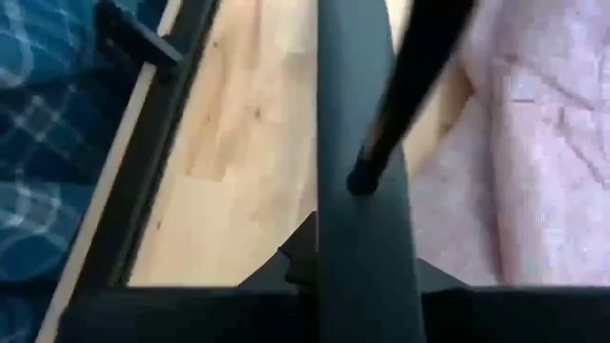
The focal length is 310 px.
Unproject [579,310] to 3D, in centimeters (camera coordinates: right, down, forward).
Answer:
(3.2, 1.6, 3.6)

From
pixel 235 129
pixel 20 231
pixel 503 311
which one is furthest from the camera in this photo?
pixel 235 129

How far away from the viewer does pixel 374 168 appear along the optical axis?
54 mm

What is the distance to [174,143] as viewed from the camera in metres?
0.228

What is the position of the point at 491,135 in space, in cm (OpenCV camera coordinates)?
(12.1, -2.5, 20.2)

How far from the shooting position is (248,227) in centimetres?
21.3

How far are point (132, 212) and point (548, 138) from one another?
0.886 feet

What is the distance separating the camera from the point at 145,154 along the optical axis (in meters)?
0.217

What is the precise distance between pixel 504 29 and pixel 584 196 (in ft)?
0.388

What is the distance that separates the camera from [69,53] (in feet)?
0.604

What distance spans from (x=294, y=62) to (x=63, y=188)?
0.181 metres

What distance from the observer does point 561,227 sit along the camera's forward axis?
0.571ft

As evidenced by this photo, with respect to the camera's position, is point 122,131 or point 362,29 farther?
point 122,131

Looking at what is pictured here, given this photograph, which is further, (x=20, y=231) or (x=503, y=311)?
(x=20, y=231)

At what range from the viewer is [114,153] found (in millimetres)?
214

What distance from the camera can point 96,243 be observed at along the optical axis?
0.654 feet

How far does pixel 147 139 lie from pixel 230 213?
0.080 m
